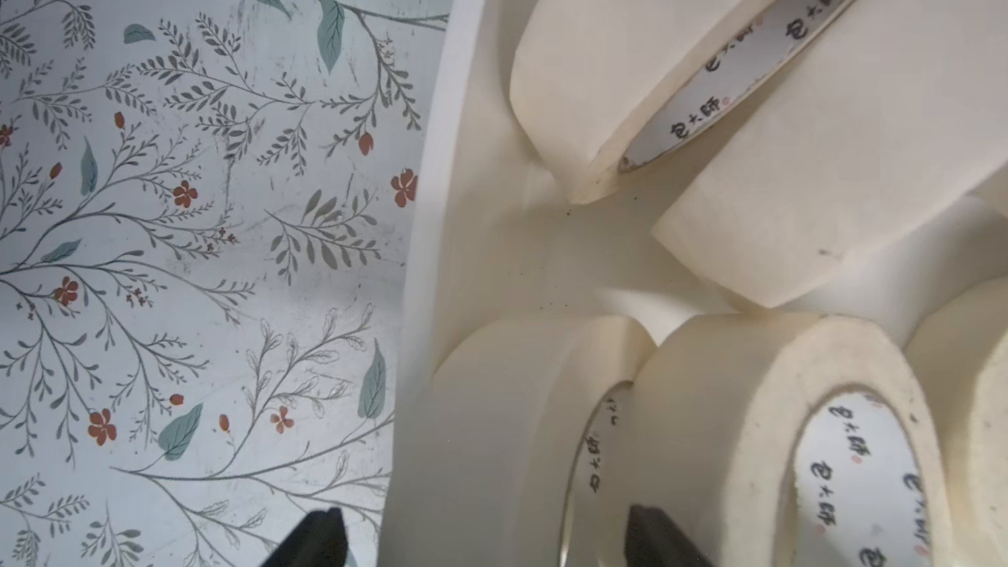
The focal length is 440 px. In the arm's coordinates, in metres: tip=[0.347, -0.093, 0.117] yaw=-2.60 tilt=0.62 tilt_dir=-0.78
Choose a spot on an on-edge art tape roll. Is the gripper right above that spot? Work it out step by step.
On-edge art tape roll: pixel (484, 467)
Where the gripper would land: (479, 530)
Gap right in the image ≈ 0.002 m
Gap up in the image ≈ 0.014 m
Image right, in the arm's axes = (cos(yaw), sin(yaw)) = (cos(-2.60), sin(-2.60)) = (-0.857, -0.516)
Image up, in the arm's axes = (-sin(yaw), cos(yaw)) = (0.516, -0.857)
Move = gap right × image right + gap up × image up = 0.002 × (-0.857, -0.516) + 0.014 × (0.516, -0.857) = (0.006, -0.013) m
New position = tip + move = (0.347, -0.093) + (0.006, -0.013) = (0.353, -0.106) m
Length of the move = √(0.006² + (-0.013)²) = 0.014 m
Lined up (within 0.02 m)? 0.014 < 0.02, so yes
